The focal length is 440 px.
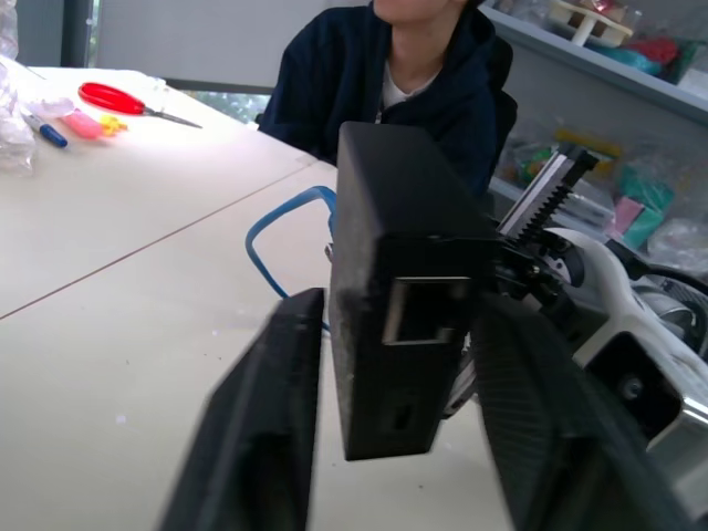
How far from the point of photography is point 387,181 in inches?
3.84

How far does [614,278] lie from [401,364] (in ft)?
0.285

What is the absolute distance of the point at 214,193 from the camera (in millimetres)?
483

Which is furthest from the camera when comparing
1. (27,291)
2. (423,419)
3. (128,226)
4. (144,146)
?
(144,146)

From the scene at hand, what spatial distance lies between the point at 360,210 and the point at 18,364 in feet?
0.786

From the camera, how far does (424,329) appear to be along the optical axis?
0.091 meters

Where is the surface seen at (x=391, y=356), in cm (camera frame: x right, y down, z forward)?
(0.8, 1.9, 9.3)

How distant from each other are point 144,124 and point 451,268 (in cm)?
59.6

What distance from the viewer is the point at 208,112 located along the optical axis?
74.5cm

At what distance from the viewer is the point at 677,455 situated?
0.109 m

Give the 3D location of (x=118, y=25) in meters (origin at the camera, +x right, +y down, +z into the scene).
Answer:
(-0.433, -0.444, 0.792)

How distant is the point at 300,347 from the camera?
7.9cm

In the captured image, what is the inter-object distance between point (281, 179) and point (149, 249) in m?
0.303

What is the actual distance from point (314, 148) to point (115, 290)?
0.579 meters

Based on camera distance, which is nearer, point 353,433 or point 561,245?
point 353,433

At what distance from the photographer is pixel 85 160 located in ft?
1.429

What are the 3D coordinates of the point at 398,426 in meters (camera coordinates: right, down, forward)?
(0.011, 0.038, 0.104)

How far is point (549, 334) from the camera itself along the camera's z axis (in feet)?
0.261

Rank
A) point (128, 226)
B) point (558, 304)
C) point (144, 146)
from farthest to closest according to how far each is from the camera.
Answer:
point (144, 146) → point (128, 226) → point (558, 304)

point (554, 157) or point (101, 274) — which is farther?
point (101, 274)

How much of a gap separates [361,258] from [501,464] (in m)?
0.047

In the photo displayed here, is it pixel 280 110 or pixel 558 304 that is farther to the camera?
pixel 280 110

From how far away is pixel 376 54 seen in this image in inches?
31.69
